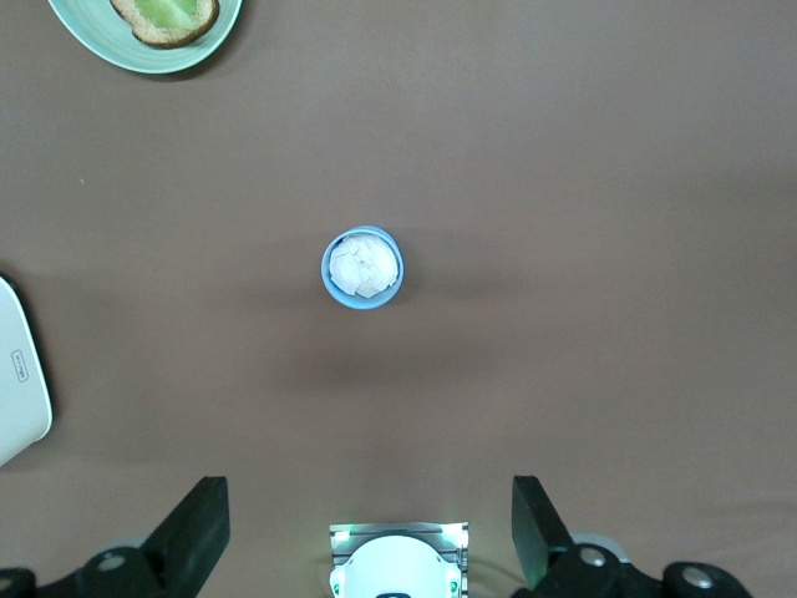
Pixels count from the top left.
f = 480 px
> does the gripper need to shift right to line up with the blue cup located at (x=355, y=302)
no
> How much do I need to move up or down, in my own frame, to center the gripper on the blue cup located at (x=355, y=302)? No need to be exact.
4 cm up
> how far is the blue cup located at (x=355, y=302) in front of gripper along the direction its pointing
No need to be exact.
32 cm
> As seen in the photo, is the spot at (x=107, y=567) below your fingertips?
yes
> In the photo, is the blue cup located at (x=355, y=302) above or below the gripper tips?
above
